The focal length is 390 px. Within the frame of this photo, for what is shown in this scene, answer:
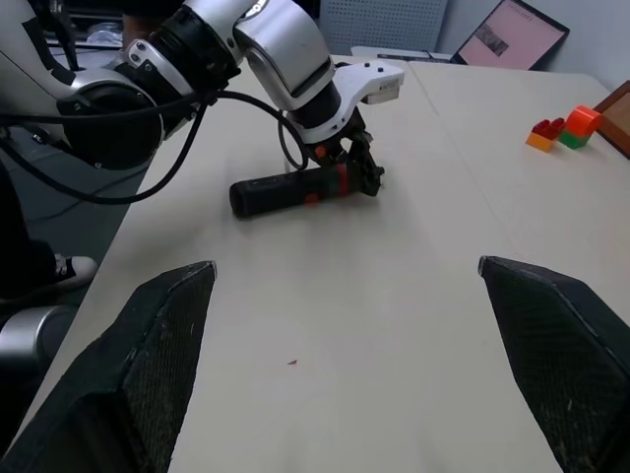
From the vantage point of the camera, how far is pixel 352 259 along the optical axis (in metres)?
0.373

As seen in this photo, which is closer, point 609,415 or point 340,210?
point 609,415

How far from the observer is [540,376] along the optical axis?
7.7 cm

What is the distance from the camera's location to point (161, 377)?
0.069 m

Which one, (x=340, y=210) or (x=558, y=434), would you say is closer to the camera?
(x=558, y=434)

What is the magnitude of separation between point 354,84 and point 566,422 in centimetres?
35.6

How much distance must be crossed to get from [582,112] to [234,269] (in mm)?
544

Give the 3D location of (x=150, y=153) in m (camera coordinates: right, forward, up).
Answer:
(-0.131, 0.315, 0.068)

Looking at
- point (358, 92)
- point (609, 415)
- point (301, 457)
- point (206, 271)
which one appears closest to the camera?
point (609, 415)

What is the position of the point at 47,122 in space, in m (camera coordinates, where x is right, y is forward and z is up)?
(-0.180, 0.262, 0.078)

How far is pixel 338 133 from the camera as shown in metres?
0.385

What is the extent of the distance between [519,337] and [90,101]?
299mm

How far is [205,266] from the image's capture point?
0.314 feet

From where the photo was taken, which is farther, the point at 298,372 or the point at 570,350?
the point at 298,372

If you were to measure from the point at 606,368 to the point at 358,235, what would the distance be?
336 millimetres

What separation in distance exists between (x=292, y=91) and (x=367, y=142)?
11.5 cm

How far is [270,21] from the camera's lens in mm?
294

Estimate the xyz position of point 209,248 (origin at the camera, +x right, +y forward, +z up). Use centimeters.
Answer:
(-9.6, 36.8, -1.1)

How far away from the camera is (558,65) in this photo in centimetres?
92.7

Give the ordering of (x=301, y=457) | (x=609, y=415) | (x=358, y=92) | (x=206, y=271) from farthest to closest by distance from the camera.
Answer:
(x=358, y=92) > (x=301, y=457) > (x=206, y=271) > (x=609, y=415)

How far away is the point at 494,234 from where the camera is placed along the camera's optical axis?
0.420 metres

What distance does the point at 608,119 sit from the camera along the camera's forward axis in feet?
1.983
